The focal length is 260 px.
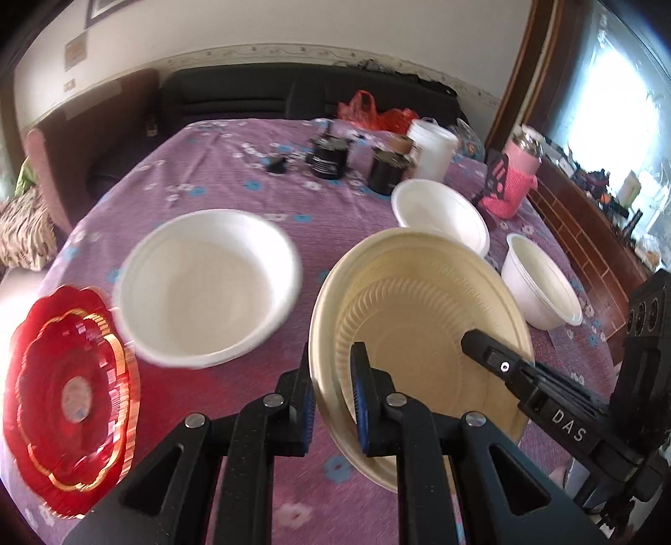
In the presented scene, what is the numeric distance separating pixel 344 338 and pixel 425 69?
1.778 metres

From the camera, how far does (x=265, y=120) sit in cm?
52.1

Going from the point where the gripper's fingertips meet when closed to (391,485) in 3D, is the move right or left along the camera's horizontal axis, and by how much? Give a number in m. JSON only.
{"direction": "right", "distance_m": 0.022}

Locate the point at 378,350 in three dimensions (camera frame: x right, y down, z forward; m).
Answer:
(0.026, 0.040, 0.146)

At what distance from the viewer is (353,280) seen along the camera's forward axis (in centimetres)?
12.1

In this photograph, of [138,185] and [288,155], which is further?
[288,155]

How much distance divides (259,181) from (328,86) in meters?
1.133

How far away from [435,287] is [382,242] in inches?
2.42

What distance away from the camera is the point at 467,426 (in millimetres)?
64

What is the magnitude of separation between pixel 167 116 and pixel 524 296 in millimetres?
1691

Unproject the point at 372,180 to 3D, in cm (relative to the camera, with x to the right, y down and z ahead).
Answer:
(5.7, -15.6, 37.0)

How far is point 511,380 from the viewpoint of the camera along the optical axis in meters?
0.109

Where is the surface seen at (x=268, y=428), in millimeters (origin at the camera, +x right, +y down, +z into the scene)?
(-20, 44, 66)

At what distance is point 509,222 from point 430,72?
1437 millimetres

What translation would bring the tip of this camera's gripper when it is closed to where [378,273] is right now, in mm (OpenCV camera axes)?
(24, -40, 14)

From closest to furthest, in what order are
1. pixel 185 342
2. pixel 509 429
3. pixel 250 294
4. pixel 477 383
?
pixel 509 429 < pixel 477 383 < pixel 185 342 < pixel 250 294

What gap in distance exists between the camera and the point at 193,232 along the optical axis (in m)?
0.211

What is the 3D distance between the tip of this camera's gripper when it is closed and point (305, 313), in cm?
10.0

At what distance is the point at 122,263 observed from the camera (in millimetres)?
218

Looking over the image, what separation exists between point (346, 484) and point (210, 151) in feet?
1.732

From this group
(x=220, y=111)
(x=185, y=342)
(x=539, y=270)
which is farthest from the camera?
(x=220, y=111)

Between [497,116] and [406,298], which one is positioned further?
[497,116]

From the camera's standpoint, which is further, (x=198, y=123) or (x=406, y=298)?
(x=198, y=123)

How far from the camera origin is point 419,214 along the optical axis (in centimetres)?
32.4

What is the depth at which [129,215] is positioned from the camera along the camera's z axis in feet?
0.862

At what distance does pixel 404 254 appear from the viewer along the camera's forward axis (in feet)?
0.491

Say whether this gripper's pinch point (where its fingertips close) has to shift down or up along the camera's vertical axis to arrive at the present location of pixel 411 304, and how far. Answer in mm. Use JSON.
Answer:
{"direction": "up", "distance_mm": 21}
